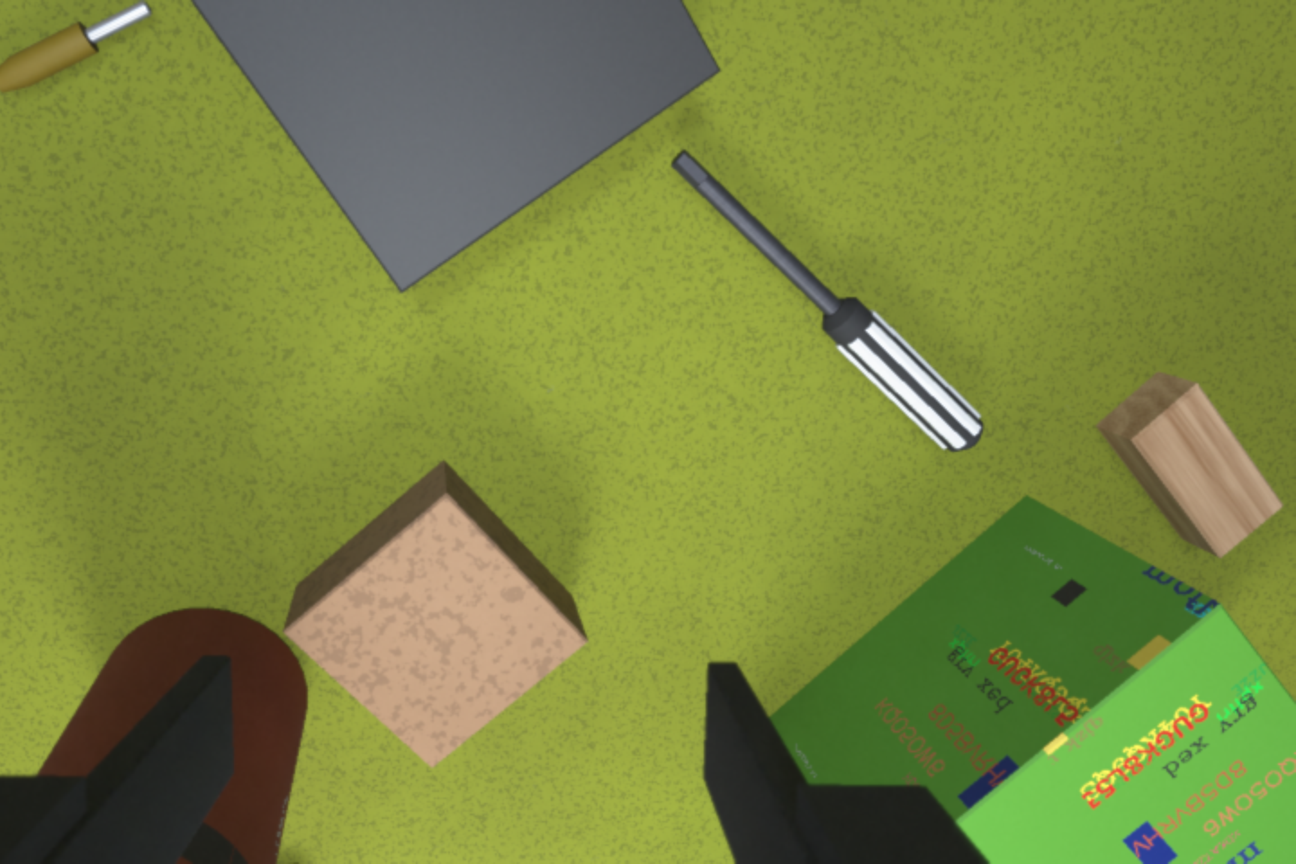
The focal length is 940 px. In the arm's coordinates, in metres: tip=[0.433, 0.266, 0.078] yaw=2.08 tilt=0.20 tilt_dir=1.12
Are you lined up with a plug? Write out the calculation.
Plug: at (62, 49)
Where the gripper would land: (450, 508)
Offset right in the image ≈ -0.099 m
Offset up in the image ≈ 0.122 m
Image right, in the arm's axes = (cos(yaw), sin(yaw)) = (cos(2.08), sin(2.08)) = (-0.487, 0.873)
Image up, in the arm's axes = (-sin(yaw), cos(yaw)) = (-0.873, -0.487)
Move = offset right × image right + offset up × image up = -0.099 × (-0.487, 0.873) + 0.122 × (-0.873, -0.487) = (-0.058, -0.146) m
Target = tip + move = (0.433, 0.266) + (-0.058, -0.146) = (0.375, 0.120) m
Length of the move = √((-0.058)² + (-0.146)²) = 0.157 m
Lined up (within 0.02 m)? 0.157 ≥ 0.02, so no
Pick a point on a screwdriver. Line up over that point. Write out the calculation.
Screwdriver: at (854, 326)
Where the gripper would land: (450, 508)
Offset right in the image ≈ 0.124 m
Offset up in the image ≈ 0.048 m
Image right, in the arm's axes = (cos(yaw), sin(yaw)) = (cos(2.08), sin(2.08)) = (-0.487, 0.873)
Image up, in the arm's axes = (-sin(yaw), cos(yaw)) = (-0.873, -0.487)
Move = offset right × image right + offset up × image up = 0.124 × (-0.487, 0.873) + 0.048 × (-0.873, -0.487) = (-0.102, 0.085) m
Target = tip + move = (0.433, 0.266) + (-0.102, 0.085) = (0.331, 0.351) m
Length of the move = √((-0.102)² + 0.085²) = 0.133 m
Lined up before moving (within 0.02 m)? 0.133 ≥ 0.02, so no
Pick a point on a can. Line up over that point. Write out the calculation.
Can: at (256, 722)
Where the gripper would land: (450, 508)
Offset right in the image ≈ -0.055 m
Offset up in the image ≈ -0.054 m
Image right, in the arm's axes = (cos(yaw), sin(yaw)) = (cos(2.08), sin(2.08)) = (-0.487, 0.873)
Image up, in the arm's axes = (-sin(yaw), cos(yaw)) = (-0.873, -0.487)
Move = offset right × image right + offset up × image up = -0.055 × (-0.487, 0.873) + (-0.054) × (-0.873, -0.487) = (0.074, -0.022) m
Target = tip + move = (0.433, 0.266) + (0.074, -0.022) = (0.507, 0.244) m
Length of the move = √(0.074² + (-0.022)²) = 0.077 m
Lined up before moving (within 0.02 m)? 0.077 ≥ 0.02, so no
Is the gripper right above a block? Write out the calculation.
Block: at (1190, 463)
Where the gripper would land: (450, 508)
Offset right in the image ≈ 0.243 m
Offset up in the image ≈ 0.002 m
Image right, in the arm's axes = (cos(yaw), sin(yaw)) = (cos(2.08), sin(2.08)) = (-0.487, 0.873)
Image up, in the arm's axes = (-sin(yaw), cos(yaw)) = (-0.873, -0.487)
Move = offset right × image right + offset up × image up = 0.243 × (-0.487, 0.873) + 0.002 × (-0.873, -0.487) = (-0.120, 0.211) m
Target = tip + move = (0.433, 0.266) + (-0.120, 0.211) = (0.313, 0.477) m
Length of the move = √((-0.120)² + 0.211²) = 0.243 m
Lined up (within 0.02 m)? 0.243 ≥ 0.02, so no
